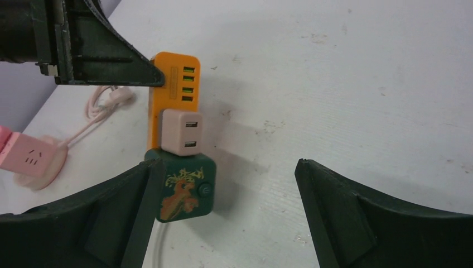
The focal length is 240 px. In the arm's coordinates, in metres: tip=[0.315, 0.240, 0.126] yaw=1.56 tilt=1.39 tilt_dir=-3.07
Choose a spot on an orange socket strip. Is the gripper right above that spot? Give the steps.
Orange socket strip: pixel (176, 96)
Spot straight below the gripper: (281, 204)
Error right in the image ≈ -0.081 m
Error up in the image ≈ 0.102 m
Image right, in the arm's axes = (cos(yaw), sin(yaw)) = (cos(1.56), sin(1.56)) = (0.011, 1.000)
Image up, in the arm's axes = (-sin(yaw), cos(yaw)) = (-1.000, 0.011)
Move = error right · image right + error up · image up = -0.081 · (0.011, 1.000) + 0.102 · (-1.000, 0.011) = (-0.103, -0.080) m
Target = tip + move = (0.315, 0.240) + (-0.103, -0.080) = (0.212, 0.160) m
Distance to move = √((-0.103)² + (-0.080)²) = 0.130 m
Lined up (within 0.02 m)? 0.130 ≥ 0.02, so no
